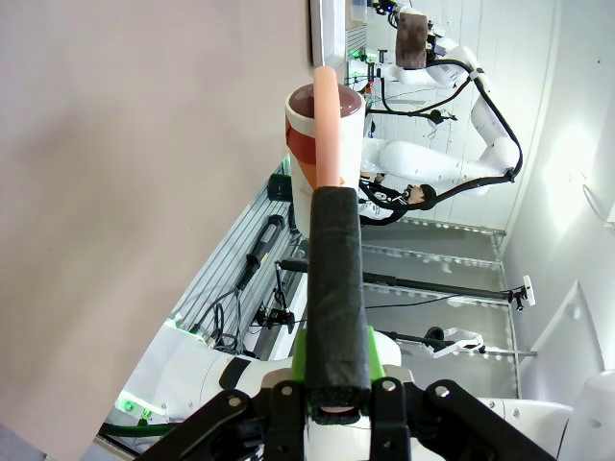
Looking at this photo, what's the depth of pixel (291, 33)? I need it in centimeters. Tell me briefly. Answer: It's about 56.5 centimetres away.
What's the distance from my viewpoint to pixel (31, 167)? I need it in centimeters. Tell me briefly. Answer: Around 16.9 centimetres.
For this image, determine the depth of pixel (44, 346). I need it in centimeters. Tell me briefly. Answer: It's 19.1 centimetres away.
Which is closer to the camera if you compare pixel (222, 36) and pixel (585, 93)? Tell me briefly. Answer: Pixel (222, 36) is nearer the lens.
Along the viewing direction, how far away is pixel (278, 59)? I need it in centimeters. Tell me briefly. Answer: Roughly 52.9 centimetres from the viewpoint.
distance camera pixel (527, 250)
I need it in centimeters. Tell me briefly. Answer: I'd estimate 335.6 centimetres.
